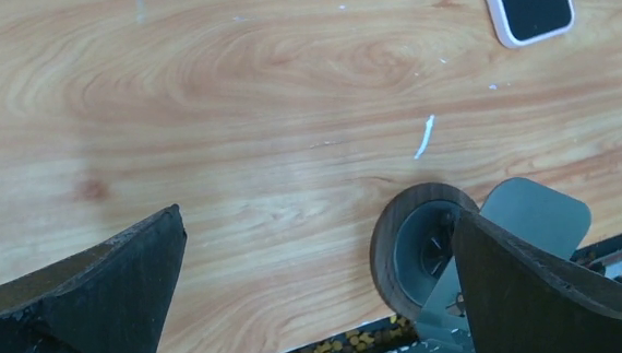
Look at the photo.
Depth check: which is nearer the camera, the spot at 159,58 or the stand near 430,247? The spot at 159,58.
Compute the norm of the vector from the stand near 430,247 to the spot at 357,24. Roughly 15.2 centimeters.
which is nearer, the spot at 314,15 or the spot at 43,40 The spot at 43,40.
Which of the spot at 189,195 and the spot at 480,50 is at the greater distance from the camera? The spot at 480,50.
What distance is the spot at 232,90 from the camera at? Roughly 27.3 centimeters.
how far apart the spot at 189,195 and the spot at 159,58 Roughly 7.7 centimeters.
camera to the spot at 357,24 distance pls Roughly 30.3 centimeters.
